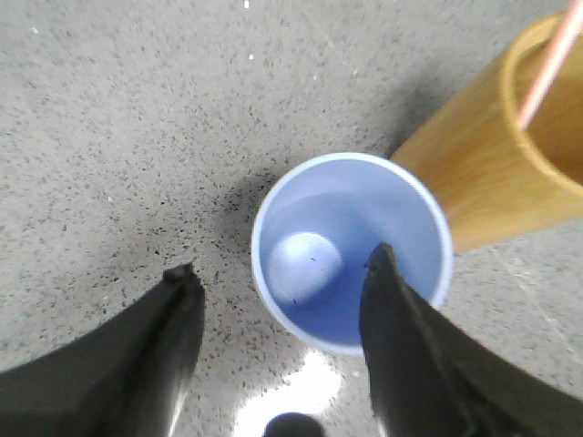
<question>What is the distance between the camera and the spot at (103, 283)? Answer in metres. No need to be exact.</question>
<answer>0.25 m</answer>
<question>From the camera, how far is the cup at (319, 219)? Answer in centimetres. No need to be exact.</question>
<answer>26 cm</answer>
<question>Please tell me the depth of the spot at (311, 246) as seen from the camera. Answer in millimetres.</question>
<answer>275 mm</answer>
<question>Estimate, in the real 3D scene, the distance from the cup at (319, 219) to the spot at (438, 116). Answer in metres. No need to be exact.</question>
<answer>0.09 m</answer>
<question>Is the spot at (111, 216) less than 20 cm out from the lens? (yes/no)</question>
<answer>no</answer>
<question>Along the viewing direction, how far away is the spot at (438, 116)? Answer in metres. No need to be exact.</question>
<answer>0.22 m</answer>
